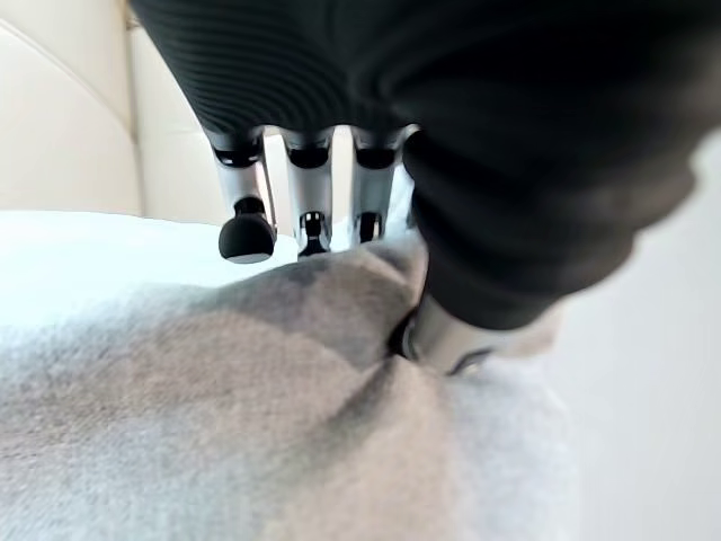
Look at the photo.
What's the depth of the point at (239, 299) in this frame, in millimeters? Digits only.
109
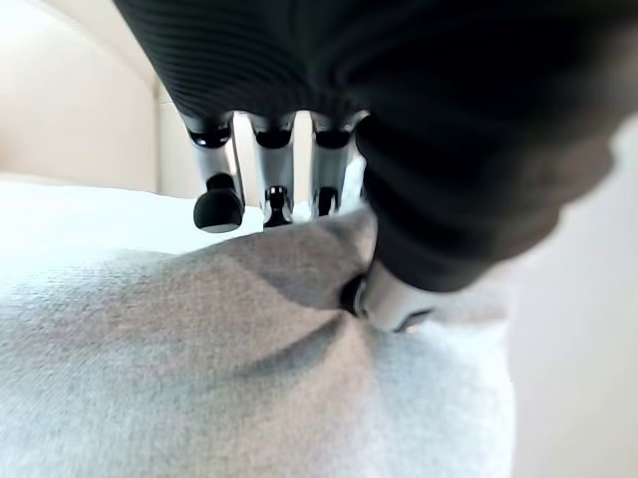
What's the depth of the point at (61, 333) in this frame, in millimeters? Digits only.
92
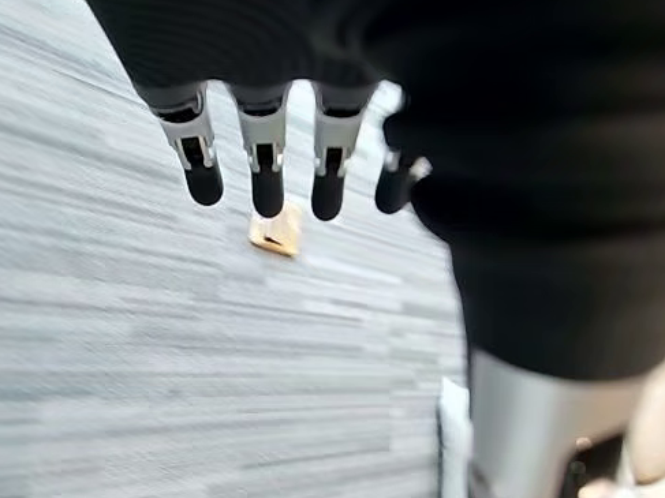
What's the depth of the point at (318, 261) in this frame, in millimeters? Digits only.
841
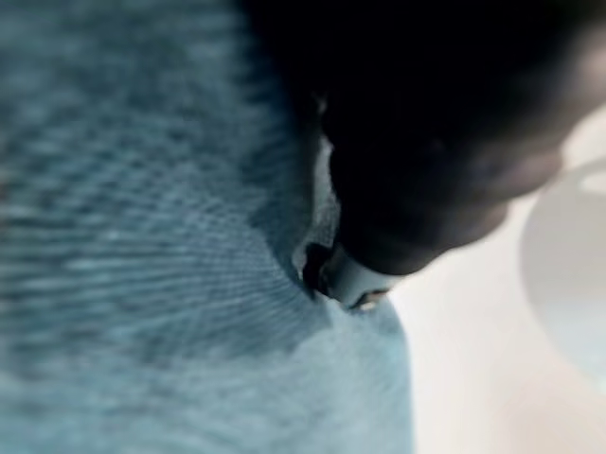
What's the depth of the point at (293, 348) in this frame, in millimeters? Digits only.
125
